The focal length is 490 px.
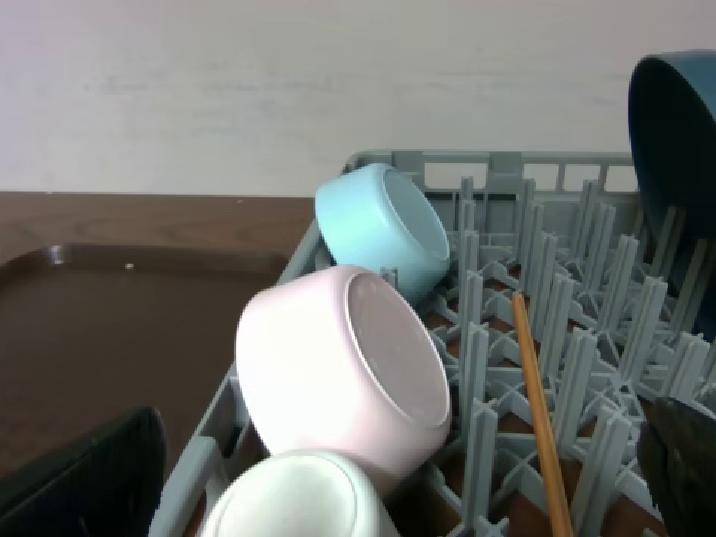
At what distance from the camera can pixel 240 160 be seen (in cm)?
63.1

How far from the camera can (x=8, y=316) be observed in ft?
1.450

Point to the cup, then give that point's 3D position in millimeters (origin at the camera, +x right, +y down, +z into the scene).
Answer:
(296, 500), at (-20, 76, 160)

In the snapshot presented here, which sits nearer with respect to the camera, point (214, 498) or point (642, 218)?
point (214, 498)

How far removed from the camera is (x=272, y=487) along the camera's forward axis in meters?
0.165

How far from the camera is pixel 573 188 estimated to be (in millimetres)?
495

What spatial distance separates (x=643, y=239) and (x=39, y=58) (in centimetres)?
70.9

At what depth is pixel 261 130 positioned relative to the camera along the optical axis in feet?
1.990

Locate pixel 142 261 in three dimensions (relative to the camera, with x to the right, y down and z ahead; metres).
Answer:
(-0.218, -0.007, 0.511)

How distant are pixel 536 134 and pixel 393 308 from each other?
1.307ft

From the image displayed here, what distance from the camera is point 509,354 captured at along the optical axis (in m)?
0.342

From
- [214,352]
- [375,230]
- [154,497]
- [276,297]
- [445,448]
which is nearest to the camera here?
[154,497]

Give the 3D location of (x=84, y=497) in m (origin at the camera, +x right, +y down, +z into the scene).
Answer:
(-0.041, 0.035, 0.077)

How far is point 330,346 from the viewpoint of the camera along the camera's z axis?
20.1 centimetres

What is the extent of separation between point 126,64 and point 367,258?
458mm

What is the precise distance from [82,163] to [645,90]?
67.1 cm

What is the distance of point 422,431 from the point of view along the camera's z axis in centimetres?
20.6

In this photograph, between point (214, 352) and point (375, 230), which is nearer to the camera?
point (375, 230)
